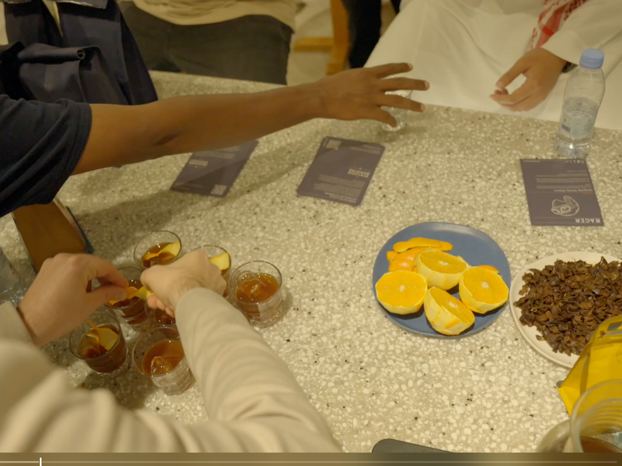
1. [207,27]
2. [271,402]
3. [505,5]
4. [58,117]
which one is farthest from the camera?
[207,27]

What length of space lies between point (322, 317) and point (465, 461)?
1.10 ft

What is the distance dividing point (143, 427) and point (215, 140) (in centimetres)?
72

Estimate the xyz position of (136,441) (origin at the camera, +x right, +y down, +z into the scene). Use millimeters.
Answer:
(-139, 167, 402)

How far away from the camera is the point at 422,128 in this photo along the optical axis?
1.23 m

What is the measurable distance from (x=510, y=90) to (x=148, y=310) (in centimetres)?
112

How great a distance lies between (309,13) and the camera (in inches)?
112

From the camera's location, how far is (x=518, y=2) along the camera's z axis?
1.51 meters

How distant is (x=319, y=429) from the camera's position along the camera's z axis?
0.57m

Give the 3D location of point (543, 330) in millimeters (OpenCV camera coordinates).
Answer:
(362, 152, 814)

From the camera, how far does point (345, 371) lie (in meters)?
0.83

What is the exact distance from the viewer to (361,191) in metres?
1.10

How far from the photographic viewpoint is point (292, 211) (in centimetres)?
109

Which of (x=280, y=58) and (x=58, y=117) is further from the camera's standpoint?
(x=280, y=58)

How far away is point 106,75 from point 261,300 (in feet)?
2.16

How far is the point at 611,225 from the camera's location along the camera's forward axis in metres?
0.97

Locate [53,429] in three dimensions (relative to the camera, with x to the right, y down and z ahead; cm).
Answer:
(-19, 15, 37)

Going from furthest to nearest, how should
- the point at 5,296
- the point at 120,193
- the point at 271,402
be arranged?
the point at 120,193
the point at 5,296
the point at 271,402

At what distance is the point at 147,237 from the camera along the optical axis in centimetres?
101

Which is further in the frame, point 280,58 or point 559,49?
point 280,58

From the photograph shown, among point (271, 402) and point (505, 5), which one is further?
point (505, 5)

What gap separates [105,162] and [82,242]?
0.69 feet

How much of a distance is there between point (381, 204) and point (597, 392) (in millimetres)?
611
